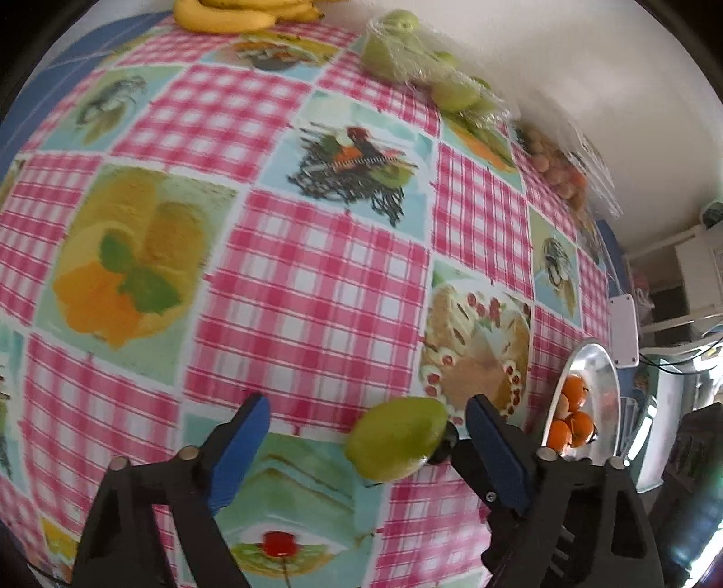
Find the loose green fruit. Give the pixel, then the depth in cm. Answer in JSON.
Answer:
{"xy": [398, 438], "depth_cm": 11.6}

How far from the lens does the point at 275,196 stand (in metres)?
0.15

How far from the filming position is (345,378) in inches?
5.83

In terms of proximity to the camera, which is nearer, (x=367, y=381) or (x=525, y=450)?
(x=525, y=450)

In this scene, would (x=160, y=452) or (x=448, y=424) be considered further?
(x=448, y=424)

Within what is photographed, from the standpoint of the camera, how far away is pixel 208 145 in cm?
13.6

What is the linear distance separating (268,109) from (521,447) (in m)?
0.25

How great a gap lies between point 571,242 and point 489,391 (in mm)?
271

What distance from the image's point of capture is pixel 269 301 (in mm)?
139

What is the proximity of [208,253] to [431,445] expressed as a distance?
0.496 ft

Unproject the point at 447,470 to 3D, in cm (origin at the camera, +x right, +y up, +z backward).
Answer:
(5.5, -10.3, -16.2)

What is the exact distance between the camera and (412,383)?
163 mm

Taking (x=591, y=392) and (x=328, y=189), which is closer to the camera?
(x=328, y=189)

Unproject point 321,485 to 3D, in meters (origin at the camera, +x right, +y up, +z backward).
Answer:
(-0.024, -0.090, -0.130)

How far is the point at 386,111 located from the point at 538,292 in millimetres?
224

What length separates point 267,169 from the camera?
5.90 inches

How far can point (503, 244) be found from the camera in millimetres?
225

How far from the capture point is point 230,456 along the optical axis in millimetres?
69
